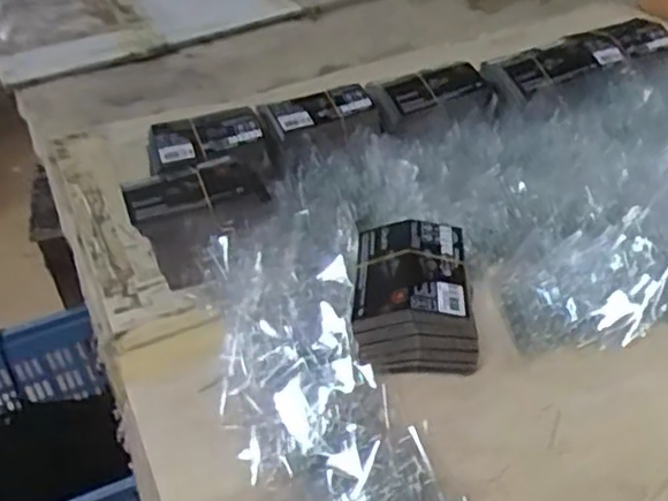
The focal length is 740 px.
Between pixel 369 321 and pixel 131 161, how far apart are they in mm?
451

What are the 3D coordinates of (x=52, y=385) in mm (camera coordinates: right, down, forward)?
(-498, 239, 1325)

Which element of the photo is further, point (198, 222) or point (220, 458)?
point (198, 222)

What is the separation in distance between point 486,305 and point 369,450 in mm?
170

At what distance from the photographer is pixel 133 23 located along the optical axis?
117.2 centimetres

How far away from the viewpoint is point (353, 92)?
0.72 meters

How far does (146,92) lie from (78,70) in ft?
0.44

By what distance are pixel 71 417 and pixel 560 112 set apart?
3.417 ft

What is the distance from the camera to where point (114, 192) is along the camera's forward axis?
2.455 feet

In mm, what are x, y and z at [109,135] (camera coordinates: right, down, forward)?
(-258, -133, 860)

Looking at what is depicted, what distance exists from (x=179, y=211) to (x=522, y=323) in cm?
28.0

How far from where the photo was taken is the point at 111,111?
940mm

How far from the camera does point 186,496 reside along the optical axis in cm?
45.5

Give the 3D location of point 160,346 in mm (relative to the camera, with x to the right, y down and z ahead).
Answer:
(-132, 73, 567)

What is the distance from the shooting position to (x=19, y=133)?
2.19 m

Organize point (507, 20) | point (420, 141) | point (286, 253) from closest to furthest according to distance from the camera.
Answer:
point (286, 253) → point (420, 141) → point (507, 20)

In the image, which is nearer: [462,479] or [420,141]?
[462,479]

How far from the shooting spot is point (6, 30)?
45.43 inches

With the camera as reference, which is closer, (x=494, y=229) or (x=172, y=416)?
(x=172, y=416)

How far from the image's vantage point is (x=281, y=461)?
45.3 centimetres

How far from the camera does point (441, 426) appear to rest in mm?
469

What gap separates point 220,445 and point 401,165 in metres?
0.29

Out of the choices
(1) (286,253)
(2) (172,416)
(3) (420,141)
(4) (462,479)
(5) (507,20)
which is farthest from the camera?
(5) (507,20)
